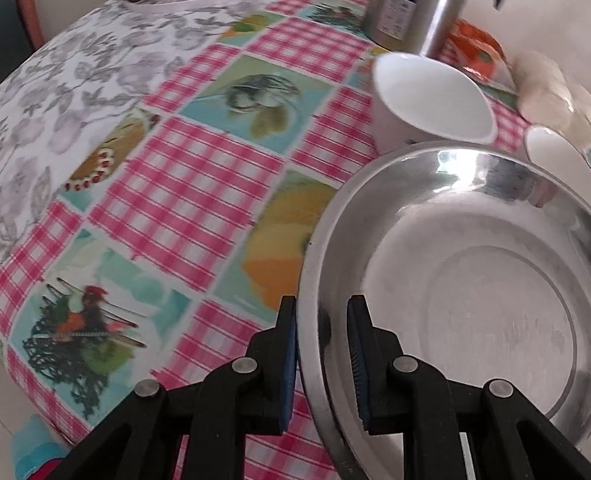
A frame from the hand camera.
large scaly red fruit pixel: No large scaly red fruit in view
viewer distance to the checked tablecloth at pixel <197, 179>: 23.5 centimeters
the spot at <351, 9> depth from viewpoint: 39.3 centimeters
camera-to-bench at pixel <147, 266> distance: Not found
